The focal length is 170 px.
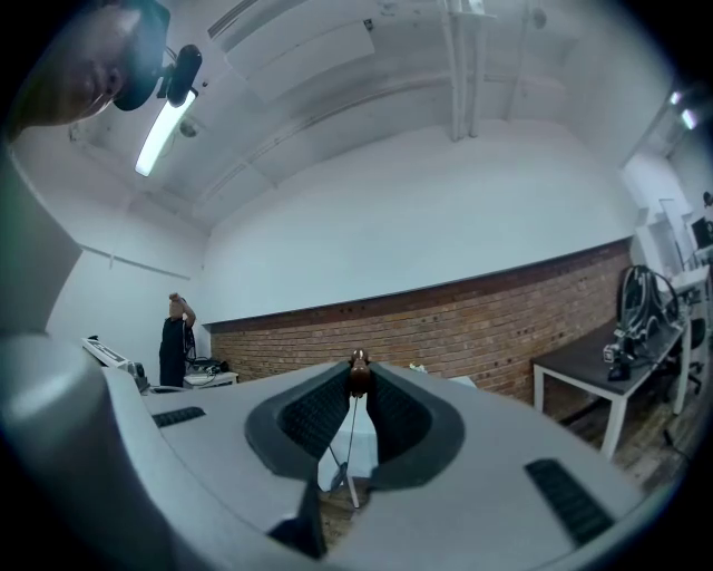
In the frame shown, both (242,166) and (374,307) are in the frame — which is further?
(242,166)

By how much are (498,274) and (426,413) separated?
4.575 ft

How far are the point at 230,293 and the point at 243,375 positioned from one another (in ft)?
3.342

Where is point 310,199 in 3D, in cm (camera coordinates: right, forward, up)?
(-48.7, 160.7, 87.5)

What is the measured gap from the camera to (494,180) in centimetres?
100.3

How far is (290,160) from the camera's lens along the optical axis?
1.635 meters

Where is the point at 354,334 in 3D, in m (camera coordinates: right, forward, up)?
(-0.018, 1.308, -0.408)

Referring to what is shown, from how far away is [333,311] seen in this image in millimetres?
1413

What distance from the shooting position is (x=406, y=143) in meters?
1.360

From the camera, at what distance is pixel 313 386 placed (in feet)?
0.217

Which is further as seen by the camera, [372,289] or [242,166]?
[242,166]

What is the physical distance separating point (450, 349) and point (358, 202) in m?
1.382

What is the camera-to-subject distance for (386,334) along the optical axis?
1.224 m

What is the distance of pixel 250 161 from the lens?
1540 mm

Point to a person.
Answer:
[176, 340]

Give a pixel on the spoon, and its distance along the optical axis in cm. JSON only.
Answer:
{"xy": [359, 378], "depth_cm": 9.2}

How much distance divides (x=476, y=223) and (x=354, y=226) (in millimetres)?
930

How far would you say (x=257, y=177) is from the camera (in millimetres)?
1771

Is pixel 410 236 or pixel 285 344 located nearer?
pixel 410 236
